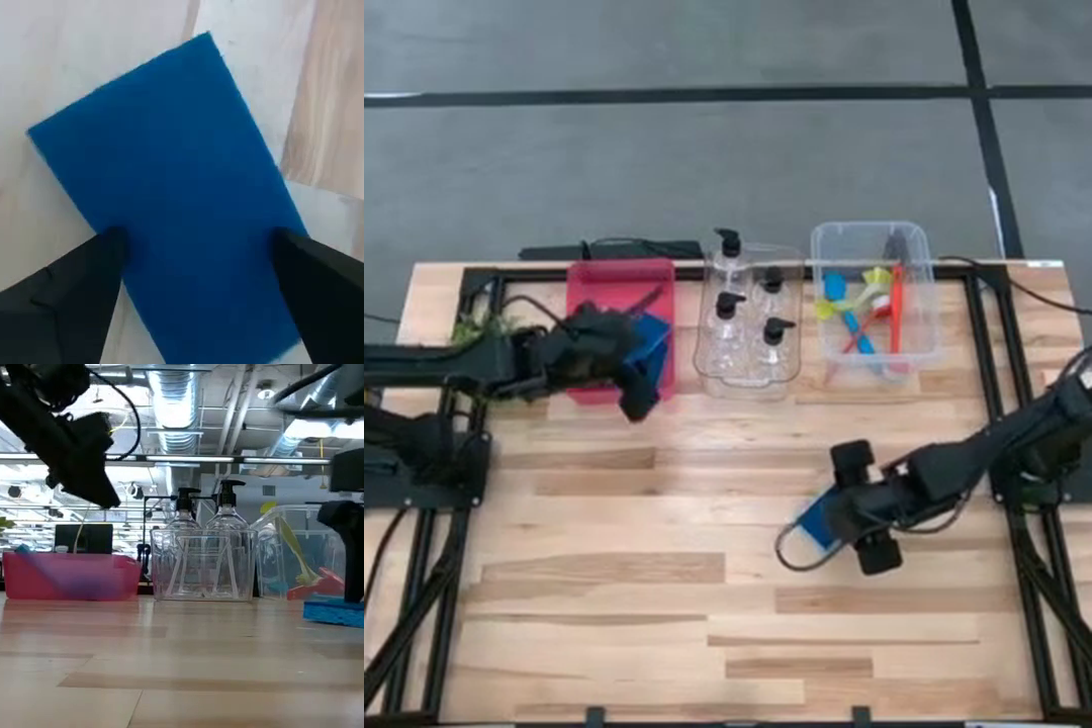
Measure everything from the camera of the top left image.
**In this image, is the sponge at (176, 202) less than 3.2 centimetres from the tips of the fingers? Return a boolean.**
true

